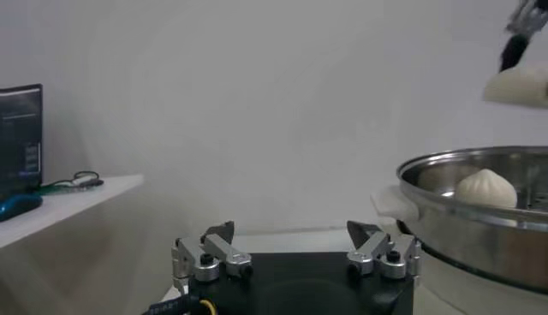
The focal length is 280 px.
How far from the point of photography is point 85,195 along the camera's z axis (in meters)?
0.539

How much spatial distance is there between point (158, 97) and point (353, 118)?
19.74 inches

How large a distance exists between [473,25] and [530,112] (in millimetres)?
232

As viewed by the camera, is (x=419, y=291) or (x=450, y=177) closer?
(x=419, y=291)

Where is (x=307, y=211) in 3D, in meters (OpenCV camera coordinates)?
(0.082, 0.135, 0.739)

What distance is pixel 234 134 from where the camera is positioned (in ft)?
2.384

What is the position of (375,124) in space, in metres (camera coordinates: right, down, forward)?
(0.236, -0.085, 0.672)

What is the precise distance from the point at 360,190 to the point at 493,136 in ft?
1.052

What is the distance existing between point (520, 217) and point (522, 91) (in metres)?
0.168

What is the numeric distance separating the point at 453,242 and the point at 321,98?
0.465 metres

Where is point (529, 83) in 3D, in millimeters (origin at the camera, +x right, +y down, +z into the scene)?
(281, -85, 310)

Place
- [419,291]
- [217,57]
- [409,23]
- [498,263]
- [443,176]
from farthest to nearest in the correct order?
[217,57] > [409,23] > [443,176] > [419,291] > [498,263]

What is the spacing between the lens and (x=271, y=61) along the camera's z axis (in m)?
0.679

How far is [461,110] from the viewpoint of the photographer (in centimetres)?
63.7

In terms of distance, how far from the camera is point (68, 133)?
2.593 feet

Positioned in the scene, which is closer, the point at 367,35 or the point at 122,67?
the point at 367,35

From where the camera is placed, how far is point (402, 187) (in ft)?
1.152

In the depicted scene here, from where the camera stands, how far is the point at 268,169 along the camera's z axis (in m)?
0.731

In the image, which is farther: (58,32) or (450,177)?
(58,32)

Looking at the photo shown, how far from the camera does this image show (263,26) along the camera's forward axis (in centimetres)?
66.6

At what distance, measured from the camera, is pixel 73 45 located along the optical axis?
0.741 meters

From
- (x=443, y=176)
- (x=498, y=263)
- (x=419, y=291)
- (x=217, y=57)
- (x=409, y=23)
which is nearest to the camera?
(x=498, y=263)

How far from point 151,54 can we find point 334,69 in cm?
46.6
